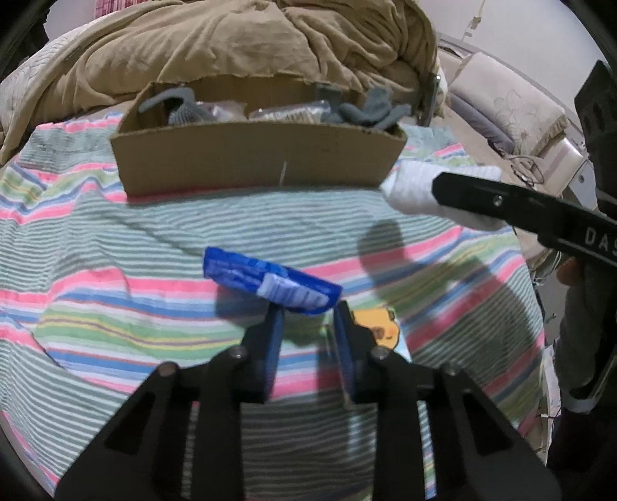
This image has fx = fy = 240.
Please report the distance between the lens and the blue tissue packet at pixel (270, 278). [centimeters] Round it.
About 10 cm.
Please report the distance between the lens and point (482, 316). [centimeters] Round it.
About 15 cm.
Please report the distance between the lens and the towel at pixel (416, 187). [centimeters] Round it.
About 13 cm.
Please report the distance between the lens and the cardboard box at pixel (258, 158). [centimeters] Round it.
About 17 cm.
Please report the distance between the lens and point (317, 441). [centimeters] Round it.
About 9 cm.
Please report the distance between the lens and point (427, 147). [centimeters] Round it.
About 37 cm.
